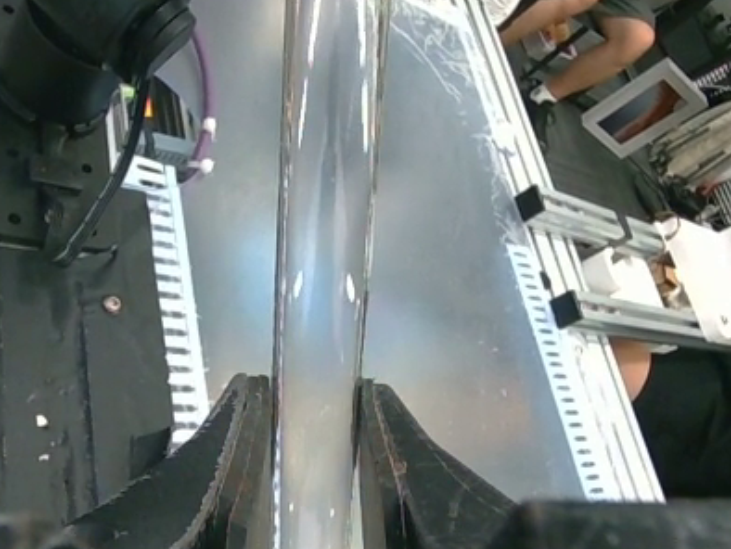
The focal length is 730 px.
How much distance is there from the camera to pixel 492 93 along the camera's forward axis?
2.664ft

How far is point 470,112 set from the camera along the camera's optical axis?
2.489 ft

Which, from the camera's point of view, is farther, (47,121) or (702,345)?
(702,345)

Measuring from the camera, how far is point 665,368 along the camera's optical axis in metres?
0.973

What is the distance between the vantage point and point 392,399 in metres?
0.123

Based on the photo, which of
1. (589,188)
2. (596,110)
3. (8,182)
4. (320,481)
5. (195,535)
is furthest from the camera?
(596,110)

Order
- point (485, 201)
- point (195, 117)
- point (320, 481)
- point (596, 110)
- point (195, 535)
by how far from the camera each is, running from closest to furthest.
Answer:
point (195, 535), point (320, 481), point (195, 117), point (485, 201), point (596, 110)

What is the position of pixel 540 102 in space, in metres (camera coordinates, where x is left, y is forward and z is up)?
(-0.710, 3.023, 0.696)

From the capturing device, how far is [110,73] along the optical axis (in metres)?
0.369

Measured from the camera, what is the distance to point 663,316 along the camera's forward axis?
78.1 cm

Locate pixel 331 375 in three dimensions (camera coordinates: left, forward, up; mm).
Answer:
(7, 137, -19)

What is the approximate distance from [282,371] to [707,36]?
153.49 inches

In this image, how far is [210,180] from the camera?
0.475 meters

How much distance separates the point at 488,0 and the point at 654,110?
2005 millimetres

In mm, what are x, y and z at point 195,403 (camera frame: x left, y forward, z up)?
(92, 389, -70)

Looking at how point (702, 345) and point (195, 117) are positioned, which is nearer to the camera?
point (195, 117)

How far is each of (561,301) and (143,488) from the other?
0.632 metres

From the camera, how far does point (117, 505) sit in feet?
0.261

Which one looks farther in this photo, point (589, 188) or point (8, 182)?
point (589, 188)

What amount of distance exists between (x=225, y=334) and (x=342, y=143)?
0.306 meters

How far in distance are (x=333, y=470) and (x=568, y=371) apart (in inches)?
22.06

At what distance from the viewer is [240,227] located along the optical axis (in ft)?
1.555

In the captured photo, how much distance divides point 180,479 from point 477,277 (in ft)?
1.825
